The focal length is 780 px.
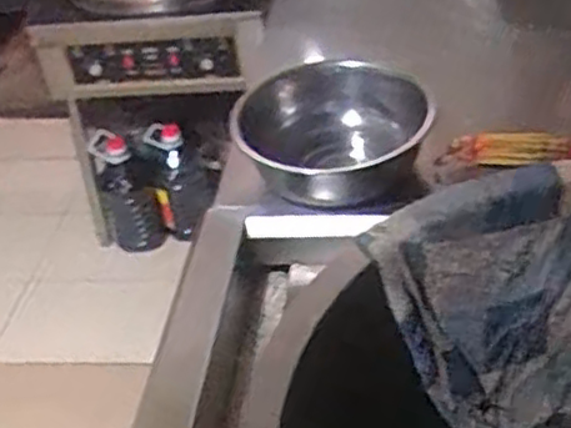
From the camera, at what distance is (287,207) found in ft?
3.330

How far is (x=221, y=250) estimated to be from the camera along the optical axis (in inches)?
42.20

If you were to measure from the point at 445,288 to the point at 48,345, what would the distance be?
6.255 feet

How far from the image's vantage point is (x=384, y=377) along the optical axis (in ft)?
2.687

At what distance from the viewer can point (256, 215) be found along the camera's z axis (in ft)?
3.388

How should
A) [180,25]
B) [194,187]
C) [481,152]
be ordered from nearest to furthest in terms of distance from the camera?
[481,152], [180,25], [194,187]

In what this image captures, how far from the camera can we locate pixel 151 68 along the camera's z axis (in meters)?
1.831

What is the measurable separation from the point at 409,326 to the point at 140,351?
1.677 m

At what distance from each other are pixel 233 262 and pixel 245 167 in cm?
13.6

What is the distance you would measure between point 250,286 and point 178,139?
3.568ft

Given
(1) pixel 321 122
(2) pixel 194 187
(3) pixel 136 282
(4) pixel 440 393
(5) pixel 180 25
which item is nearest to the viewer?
(4) pixel 440 393

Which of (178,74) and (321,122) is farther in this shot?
(178,74)

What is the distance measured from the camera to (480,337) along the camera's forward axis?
0.851 metres

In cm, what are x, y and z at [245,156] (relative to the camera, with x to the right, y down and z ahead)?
(-5.1, -7.3, 100.4)

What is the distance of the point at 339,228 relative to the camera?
1.002 metres

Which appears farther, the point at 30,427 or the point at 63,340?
the point at 63,340

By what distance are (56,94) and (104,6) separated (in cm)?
29.6

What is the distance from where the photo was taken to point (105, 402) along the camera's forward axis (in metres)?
1.859

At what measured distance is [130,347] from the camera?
235.1 centimetres

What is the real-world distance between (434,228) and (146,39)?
1.217 m

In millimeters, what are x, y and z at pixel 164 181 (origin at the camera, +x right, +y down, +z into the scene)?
(-324, -86, 2102)

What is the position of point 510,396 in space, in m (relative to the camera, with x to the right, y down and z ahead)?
(0.255, 0.206, 0.876)
